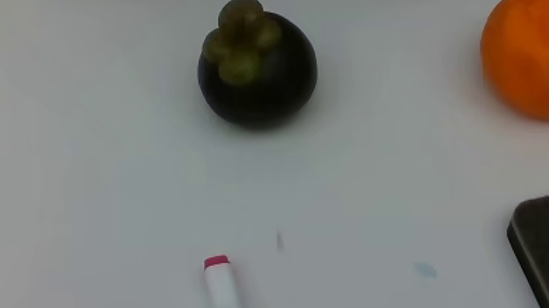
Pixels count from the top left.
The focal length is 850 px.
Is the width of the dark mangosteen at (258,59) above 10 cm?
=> no
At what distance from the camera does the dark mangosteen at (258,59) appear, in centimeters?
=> approximately 40.4 cm
